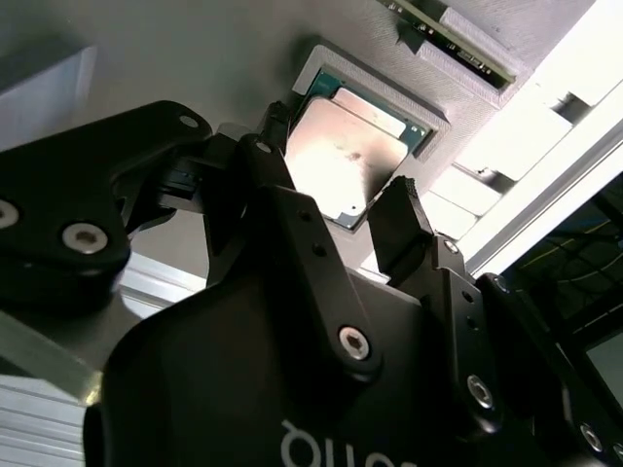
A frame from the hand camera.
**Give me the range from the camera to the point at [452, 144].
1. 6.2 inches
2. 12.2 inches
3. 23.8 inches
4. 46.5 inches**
1

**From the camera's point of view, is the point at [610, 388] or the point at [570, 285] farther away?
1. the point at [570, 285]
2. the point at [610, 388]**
1

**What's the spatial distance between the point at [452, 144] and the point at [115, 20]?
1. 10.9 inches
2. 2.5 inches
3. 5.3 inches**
3

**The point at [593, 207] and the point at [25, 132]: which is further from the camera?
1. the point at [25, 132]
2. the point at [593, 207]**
2

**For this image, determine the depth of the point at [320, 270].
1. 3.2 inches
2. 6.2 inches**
1

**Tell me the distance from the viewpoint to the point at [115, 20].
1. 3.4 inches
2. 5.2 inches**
2

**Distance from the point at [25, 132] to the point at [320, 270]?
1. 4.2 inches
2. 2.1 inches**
1

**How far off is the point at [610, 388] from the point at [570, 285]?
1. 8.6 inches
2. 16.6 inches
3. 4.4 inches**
2

